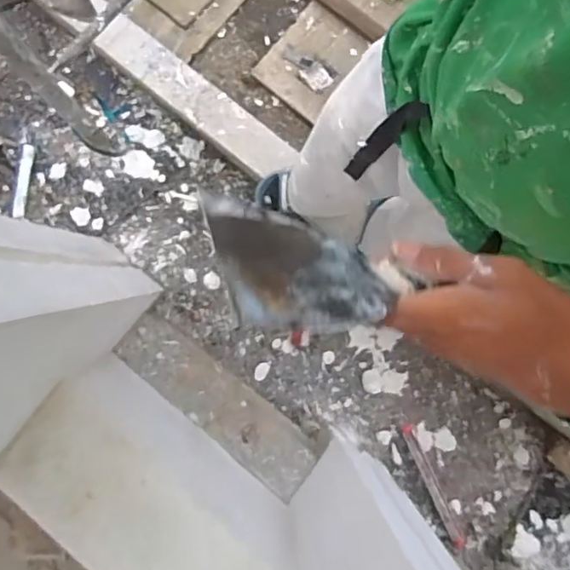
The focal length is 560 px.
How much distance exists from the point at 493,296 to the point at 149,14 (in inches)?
79.86

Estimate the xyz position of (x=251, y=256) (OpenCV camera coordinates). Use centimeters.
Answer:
(-1.8, -1.8, 29.1)

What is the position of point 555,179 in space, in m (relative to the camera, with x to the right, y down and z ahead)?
(0.156, -0.066, 0.333)

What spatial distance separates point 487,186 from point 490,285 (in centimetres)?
12.5

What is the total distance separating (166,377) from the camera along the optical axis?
4.764 feet

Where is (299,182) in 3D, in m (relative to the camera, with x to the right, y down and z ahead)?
(0.022, -0.193, 0.987)

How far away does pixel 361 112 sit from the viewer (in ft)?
2.14

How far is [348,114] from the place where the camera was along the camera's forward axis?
2.266 feet

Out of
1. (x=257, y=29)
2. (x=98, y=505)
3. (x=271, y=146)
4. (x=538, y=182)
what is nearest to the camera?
(x=538, y=182)

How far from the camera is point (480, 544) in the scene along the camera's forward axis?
5.656ft

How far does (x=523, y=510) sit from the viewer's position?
1736 mm

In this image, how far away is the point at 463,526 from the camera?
172.0 centimetres

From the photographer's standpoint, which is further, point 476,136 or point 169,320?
point 169,320

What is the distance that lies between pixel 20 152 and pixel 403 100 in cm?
121.2

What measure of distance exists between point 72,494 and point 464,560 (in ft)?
3.71

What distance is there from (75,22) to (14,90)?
26.3 cm

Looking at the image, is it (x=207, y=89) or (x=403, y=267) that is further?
(x=207, y=89)

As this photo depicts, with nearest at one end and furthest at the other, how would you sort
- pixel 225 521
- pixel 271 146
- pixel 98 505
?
pixel 98 505
pixel 225 521
pixel 271 146

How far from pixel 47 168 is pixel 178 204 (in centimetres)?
36.3

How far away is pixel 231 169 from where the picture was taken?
1.54 metres

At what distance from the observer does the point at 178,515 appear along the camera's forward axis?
1.12m

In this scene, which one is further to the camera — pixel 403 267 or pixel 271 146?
pixel 271 146

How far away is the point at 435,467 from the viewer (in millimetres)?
1751
